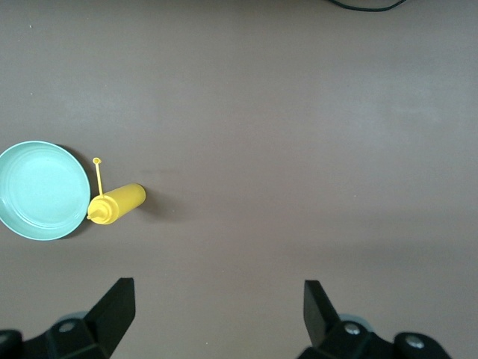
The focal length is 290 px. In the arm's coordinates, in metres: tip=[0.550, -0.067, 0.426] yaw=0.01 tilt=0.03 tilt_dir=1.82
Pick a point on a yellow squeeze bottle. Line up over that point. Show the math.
Yellow squeeze bottle: pixel (112, 205)
Where the gripper would land: (234, 191)
Offset right in the picture ≈ -0.189 m
Offset up in the picture ≈ -0.002 m
Picture right, in the arm's axes = (cos(yaw), sin(yaw)) = (cos(0.01), sin(0.01)) = (1.000, 0.010)
Picture up, in the arm's axes = (-sin(yaw), cos(yaw)) = (-0.010, 1.000)
Move = offset right × picture right + offset up × picture up = -0.189 × (1.000, 0.010) + (-0.002) × (-0.010, 1.000) = (-0.189, -0.004) m
Goal = tip + move = (0.550, -0.067) + (-0.189, -0.004) = (0.361, -0.071) m
Length of the move = √((-0.189)² + (-0.004)²) = 0.189 m
Lined up to begin with (within 0.02 m)? 0.189 ≥ 0.02, so no
